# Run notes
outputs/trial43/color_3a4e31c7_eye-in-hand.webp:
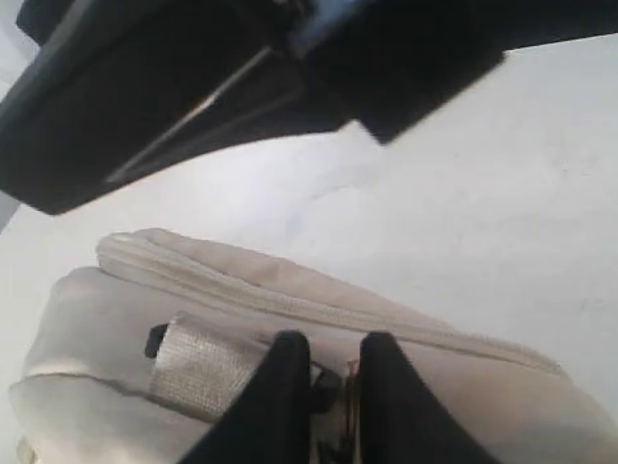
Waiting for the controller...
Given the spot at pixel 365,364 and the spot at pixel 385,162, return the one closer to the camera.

Looks like the spot at pixel 365,364.

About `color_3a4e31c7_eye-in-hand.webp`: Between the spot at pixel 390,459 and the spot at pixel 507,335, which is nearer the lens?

The closer one is the spot at pixel 390,459.

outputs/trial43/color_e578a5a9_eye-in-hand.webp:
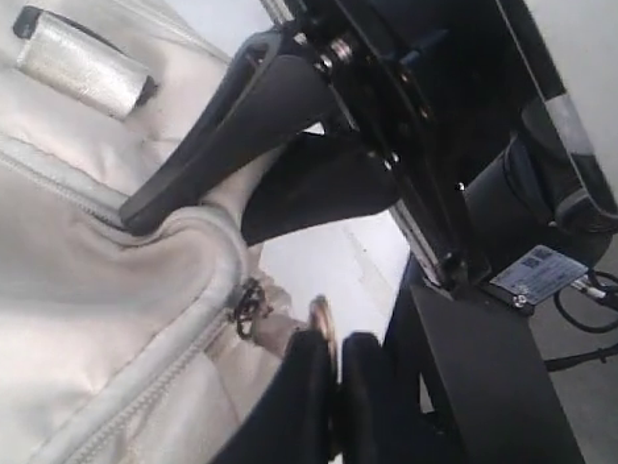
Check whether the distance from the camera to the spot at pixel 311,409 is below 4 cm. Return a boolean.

false

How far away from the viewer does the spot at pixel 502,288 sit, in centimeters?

Roughly 48.1 cm from the viewpoint.

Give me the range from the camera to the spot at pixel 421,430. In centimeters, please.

Roughly 8.4 cm from the viewpoint.

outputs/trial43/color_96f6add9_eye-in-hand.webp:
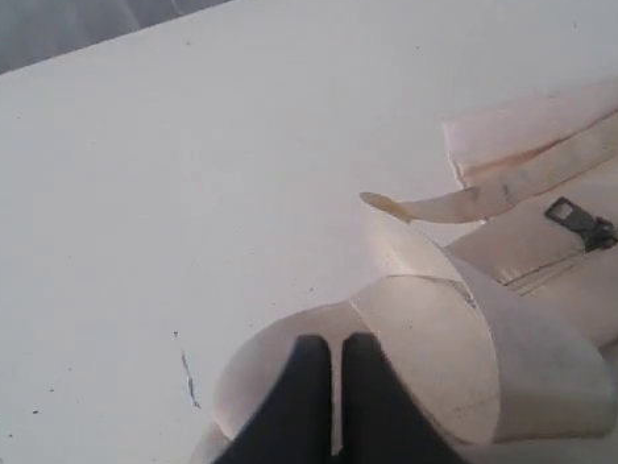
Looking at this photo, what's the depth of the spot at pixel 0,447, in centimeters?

31.5 cm.

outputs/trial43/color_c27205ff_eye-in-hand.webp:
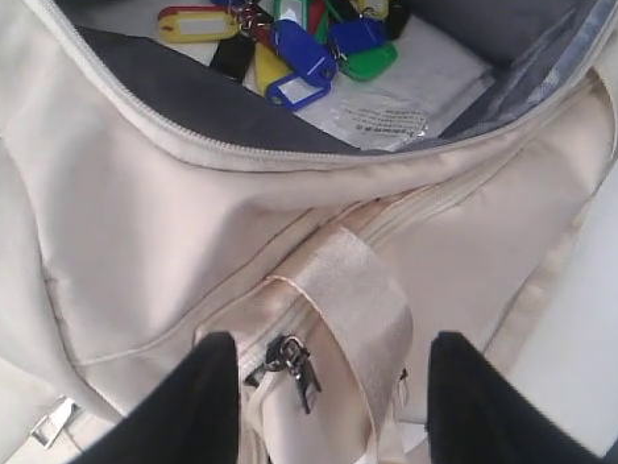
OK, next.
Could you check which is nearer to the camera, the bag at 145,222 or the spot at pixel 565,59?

The closer one is the bag at 145,222.

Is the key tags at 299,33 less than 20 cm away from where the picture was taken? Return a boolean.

false

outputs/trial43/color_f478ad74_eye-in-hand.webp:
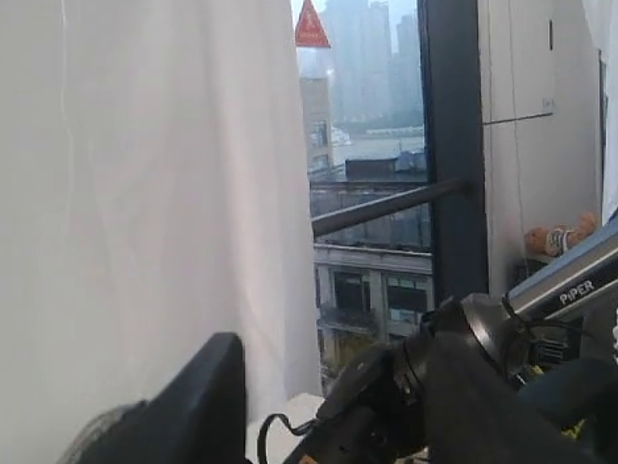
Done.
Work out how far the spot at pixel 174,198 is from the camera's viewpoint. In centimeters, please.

The depth is 91.0 cm.

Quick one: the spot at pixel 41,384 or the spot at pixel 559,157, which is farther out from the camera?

The farther one is the spot at pixel 559,157.

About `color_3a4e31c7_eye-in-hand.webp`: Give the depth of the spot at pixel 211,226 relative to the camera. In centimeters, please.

It's 60.8 cm away.

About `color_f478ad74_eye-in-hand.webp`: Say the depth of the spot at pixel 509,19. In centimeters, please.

The depth is 240.5 cm.

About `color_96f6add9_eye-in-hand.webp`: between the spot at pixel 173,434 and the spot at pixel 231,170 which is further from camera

The spot at pixel 231,170 is further.

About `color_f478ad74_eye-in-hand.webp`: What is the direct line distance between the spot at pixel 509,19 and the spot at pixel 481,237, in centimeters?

Somewhere around 83.1 cm.

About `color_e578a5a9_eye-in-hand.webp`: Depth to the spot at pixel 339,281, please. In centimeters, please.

That's 45.4 cm.

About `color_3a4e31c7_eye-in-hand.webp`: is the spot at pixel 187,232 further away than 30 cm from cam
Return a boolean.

true

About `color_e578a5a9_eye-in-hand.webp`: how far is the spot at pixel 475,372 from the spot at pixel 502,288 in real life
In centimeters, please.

They're about 6.5 cm apart.

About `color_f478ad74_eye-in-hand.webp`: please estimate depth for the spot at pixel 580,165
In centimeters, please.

Roughly 275.4 cm.

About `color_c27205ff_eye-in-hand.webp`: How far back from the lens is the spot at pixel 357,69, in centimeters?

38.8 cm, roughly.

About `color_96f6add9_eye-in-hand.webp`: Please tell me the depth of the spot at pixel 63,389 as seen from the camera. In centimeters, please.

32.5 cm.

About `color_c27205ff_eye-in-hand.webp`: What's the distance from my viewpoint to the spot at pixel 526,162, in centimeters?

30.5 cm.

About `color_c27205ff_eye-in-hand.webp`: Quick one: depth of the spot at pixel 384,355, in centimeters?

I'd say 21.5 cm.

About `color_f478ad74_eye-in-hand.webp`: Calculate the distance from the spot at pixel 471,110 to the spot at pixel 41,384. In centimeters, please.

Around 190.2 cm, point to point.

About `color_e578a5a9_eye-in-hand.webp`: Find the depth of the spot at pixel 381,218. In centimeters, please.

50.0 cm.

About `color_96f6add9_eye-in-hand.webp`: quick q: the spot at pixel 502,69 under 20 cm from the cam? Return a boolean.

false

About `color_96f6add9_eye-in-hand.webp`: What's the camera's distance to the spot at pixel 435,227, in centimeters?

31.8 cm.

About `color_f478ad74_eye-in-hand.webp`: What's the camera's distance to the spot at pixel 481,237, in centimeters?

I'd say 238.7 cm.

